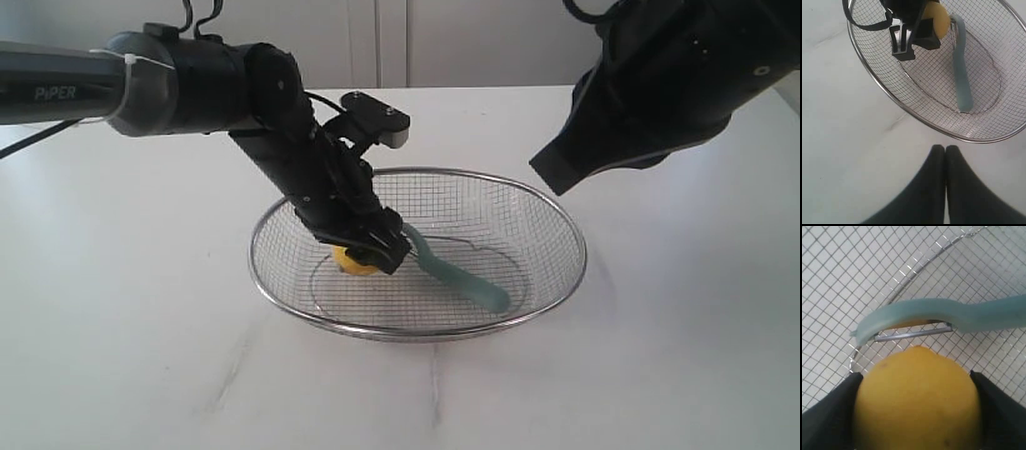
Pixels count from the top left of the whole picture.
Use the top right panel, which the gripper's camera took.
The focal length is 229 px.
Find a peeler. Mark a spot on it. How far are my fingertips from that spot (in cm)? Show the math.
Where the fingertips would meet: pixel (945, 167), depth ≈ 12.0 cm
Peeler: pixel (961, 70), depth ≈ 36.6 cm
Ahead = object depth - fingertip depth = 36.6 - 12.0 = 24.6 cm
Right of the fingertips ≈ 2.8 cm
Down from the fingertips ≈ -8.5 cm
Distance = sqrt(ahead^2 + right^2 + down^2) = sqrt(24.6^2 + 2.8^2 + (-8.5)^2) = 26.2 cm
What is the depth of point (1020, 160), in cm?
36.0
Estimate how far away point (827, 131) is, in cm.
34.8
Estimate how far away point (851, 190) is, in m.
0.33
